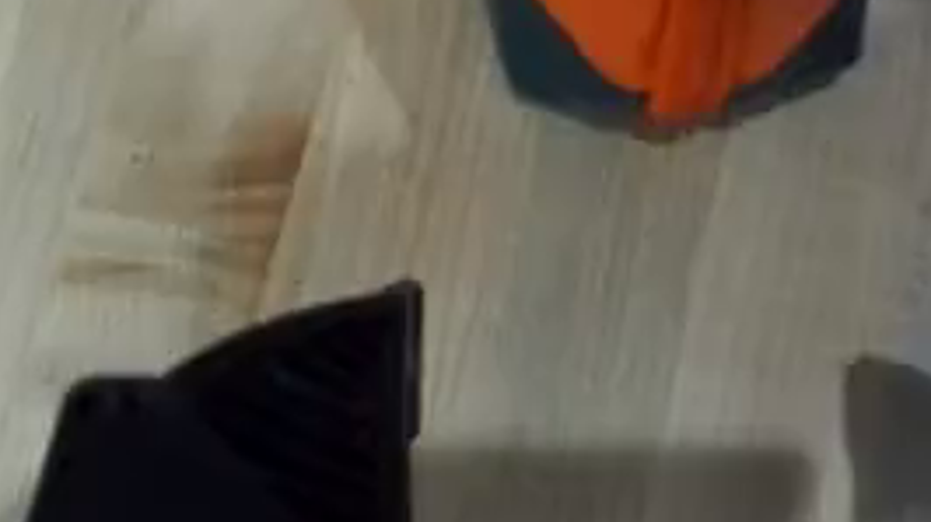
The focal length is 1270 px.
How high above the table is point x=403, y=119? 0.0cm
